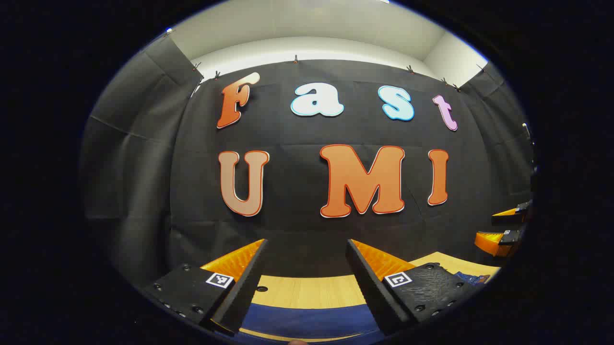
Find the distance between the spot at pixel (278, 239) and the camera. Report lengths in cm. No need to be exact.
About 59 centimeters
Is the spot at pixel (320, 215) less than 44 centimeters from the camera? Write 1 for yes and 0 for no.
0
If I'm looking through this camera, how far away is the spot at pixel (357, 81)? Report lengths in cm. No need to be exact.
About 60 centimeters
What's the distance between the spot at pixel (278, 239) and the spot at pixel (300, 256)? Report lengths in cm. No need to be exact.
About 13 centimeters
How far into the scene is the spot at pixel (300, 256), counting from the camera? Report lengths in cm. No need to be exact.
About 59 centimeters
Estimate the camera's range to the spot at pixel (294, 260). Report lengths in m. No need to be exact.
About 0.59 meters
